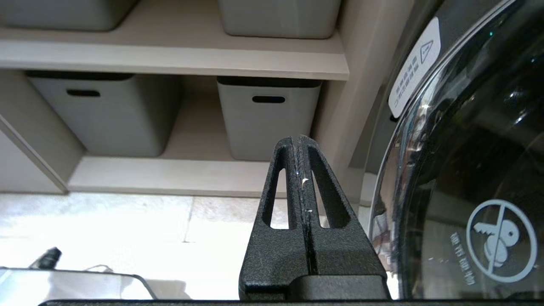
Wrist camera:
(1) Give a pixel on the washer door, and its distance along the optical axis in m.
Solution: (467, 170), 0.206 meters
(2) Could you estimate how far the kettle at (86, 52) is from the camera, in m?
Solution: No kettle in this image.
